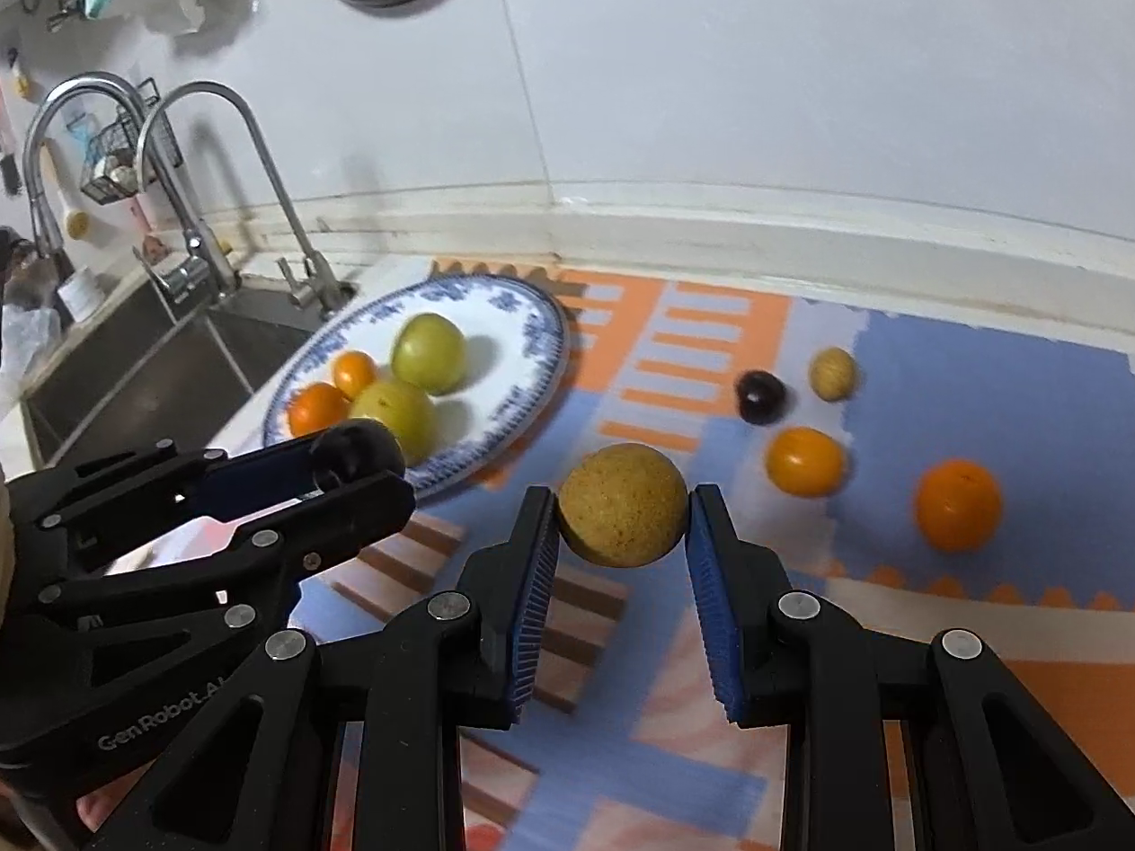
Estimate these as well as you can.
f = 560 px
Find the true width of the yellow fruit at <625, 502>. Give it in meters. 0.027
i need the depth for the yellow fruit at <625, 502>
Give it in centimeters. 11.2
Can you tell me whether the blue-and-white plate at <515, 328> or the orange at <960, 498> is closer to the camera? orange
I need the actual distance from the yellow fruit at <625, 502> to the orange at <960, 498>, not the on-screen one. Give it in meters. 0.158
